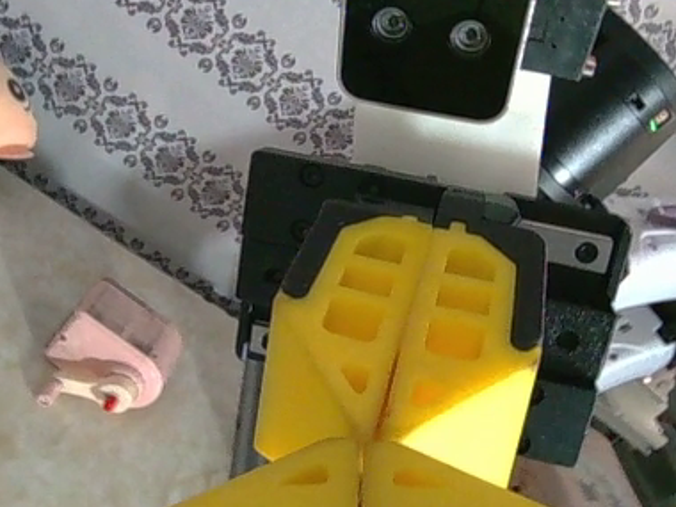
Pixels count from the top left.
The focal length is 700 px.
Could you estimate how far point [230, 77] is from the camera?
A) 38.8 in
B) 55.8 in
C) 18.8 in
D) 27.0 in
D)
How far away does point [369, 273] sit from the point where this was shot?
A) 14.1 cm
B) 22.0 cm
A)
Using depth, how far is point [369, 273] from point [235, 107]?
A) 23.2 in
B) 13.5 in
A)
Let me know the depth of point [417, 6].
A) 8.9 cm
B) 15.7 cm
B)
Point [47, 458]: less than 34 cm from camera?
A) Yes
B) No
B)
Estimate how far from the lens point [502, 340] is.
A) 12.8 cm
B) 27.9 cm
A)
